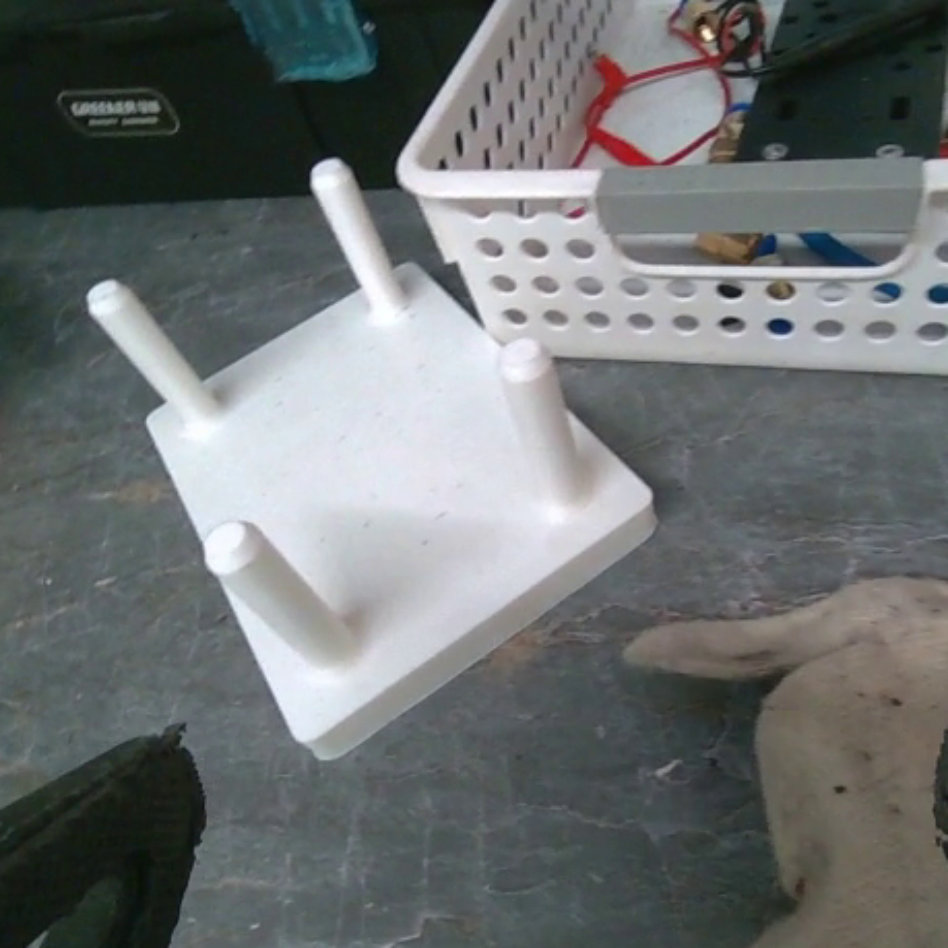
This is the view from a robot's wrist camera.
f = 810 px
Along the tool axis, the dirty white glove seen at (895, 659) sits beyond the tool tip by 2.7 in.
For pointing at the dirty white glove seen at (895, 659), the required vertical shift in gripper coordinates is down.
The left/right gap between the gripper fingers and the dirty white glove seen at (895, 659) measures 3.0 in right.
